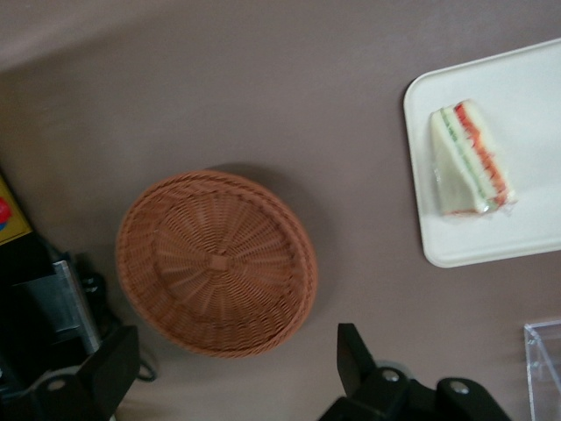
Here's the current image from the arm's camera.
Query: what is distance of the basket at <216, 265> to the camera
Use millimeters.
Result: 522 millimeters
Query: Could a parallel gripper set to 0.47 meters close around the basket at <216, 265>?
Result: yes
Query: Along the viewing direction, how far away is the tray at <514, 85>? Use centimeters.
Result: 41.2 centimeters
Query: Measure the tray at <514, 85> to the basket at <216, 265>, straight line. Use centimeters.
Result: 46.4 centimeters
